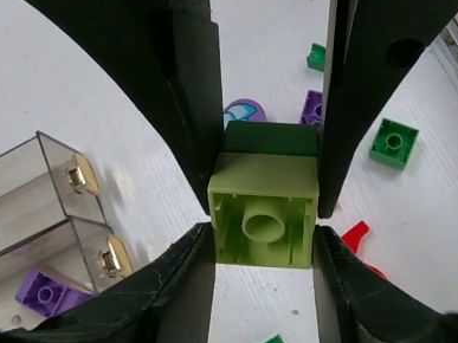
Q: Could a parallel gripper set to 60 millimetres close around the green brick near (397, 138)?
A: Yep
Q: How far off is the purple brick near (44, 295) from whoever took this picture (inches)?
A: 15.5 inches
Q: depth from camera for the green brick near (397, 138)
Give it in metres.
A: 0.383 metres
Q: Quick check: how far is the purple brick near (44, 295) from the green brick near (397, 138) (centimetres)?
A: 32.6 centimetres
